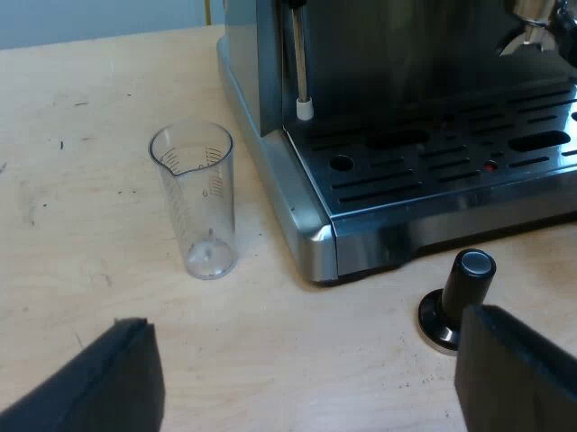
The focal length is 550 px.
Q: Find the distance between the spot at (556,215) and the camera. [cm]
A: Around 43.9 centimeters.
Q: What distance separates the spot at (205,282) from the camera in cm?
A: Roughly 40.9 centimeters.
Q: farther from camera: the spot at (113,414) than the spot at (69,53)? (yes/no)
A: No.
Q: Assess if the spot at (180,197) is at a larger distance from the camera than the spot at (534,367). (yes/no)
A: Yes.
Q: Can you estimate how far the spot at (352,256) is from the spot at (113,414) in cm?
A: Estimated: 30.3 centimeters.
